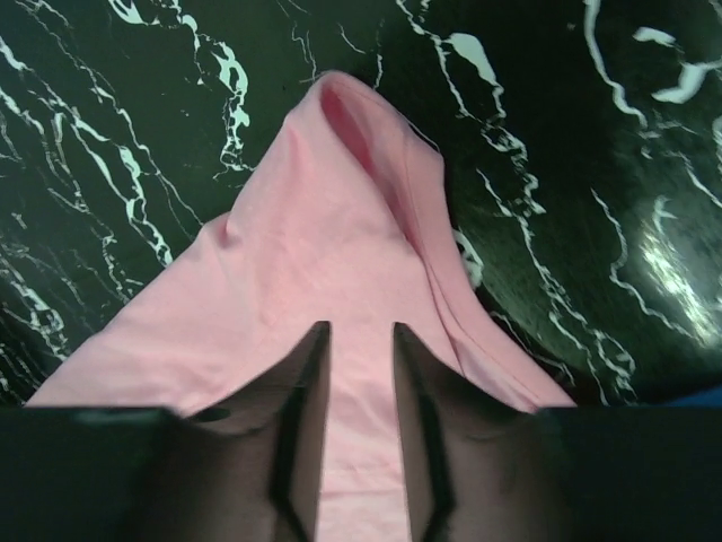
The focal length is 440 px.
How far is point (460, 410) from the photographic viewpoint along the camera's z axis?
7.7 cm

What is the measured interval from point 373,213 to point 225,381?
19.2cm

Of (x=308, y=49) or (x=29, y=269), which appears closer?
(x=308, y=49)

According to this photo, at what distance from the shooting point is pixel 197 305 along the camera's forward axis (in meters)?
0.313

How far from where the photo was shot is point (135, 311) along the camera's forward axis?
1.132ft

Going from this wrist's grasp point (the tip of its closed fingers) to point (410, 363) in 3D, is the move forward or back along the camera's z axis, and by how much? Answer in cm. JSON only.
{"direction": "back", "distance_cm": 4.3}

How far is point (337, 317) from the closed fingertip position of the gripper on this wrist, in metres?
0.115

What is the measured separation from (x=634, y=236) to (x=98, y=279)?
0.374m

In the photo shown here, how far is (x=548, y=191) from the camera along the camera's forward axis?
193 millimetres

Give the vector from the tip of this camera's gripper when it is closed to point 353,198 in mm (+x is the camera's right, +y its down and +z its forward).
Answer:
(-4, -57, 66)

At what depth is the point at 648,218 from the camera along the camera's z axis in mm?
182

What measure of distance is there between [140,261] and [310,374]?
276 millimetres

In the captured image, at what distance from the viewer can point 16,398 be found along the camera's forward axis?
0.524 m

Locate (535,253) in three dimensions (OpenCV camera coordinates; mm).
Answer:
(79, -10, 206)

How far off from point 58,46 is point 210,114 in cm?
11.9

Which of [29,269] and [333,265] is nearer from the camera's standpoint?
[333,265]

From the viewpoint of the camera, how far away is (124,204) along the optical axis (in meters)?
0.307

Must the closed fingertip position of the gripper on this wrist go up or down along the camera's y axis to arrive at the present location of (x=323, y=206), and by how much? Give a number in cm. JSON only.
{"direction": "up", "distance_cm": 5.6}

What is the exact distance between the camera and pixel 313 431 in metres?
0.098

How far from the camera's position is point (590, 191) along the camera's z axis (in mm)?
186

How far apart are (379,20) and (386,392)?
0.200m

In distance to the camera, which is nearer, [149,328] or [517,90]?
[517,90]

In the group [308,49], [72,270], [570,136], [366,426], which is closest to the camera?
[570,136]

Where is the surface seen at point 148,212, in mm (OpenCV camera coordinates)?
(-149, -43, 300)

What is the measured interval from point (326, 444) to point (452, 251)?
0.181m

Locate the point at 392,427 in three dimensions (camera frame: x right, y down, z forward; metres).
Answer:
(0.017, 0.097, 0.283)

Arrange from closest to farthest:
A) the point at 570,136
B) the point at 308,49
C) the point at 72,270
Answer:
1. the point at 570,136
2. the point at 308,49
3. the point at 72,270
